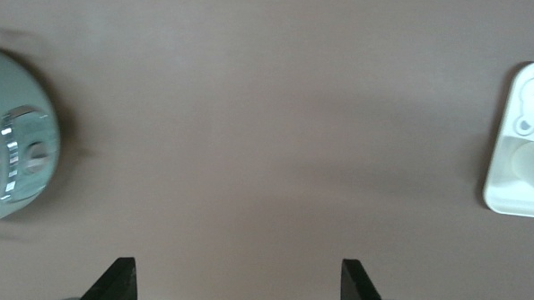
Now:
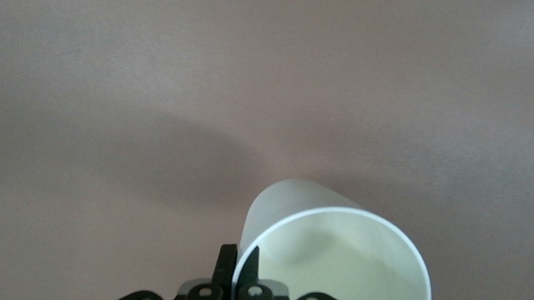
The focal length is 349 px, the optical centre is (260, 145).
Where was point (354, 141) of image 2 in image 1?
[371, 26]
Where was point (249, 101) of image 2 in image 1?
[305, 11]
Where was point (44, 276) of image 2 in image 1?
[193, 144]
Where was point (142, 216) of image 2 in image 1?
[249, 95]
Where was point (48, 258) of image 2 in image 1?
[194, 132]
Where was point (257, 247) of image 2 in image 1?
moved
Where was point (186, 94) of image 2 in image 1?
[266, 14]
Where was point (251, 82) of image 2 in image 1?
out of view
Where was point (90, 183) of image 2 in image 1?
[214, 80]
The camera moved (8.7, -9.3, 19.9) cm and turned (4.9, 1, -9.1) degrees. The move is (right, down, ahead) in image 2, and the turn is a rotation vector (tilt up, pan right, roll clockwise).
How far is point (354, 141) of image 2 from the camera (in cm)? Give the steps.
Same point in image 1: (371, 26)
Lens distortion: small
With the camera's turn undone = (371, 26) rotated by (-4.9, -1, 9.1) degrees = (376, 77)
Disparity in y = 77 - 141 = -64 px
Pixels from centre = 77 - 145 = -68 px
Depth = (focal length * move down - pixels from centre * move ahead) / disparity = (349 * (-9.3) - (-68) * 19.9) / (-64) = (-3245.7 - (-1353.2)) / (-64) = -1892.5 / (-64) = 29.6 cm
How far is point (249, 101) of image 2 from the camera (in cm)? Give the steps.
Same point in image 1: (305, 11)
Lens distortion: small
With the camera's turn undone = (305, 11) rotated by (-4.9, -1, 9.1) degrees = (315, 52)
Disparity in x = 315 - 249 = 66 px
Pixels from centre = 315 - 260 = 55 px
Depth = (focal length * move right - pixels from centre * move ahead) / disparity = (349 * 8.7 - 55 * 19.9) / 66 = (3036.3 - 1094.5) / 66 = 1941.8 / 66 = 29.4 cm
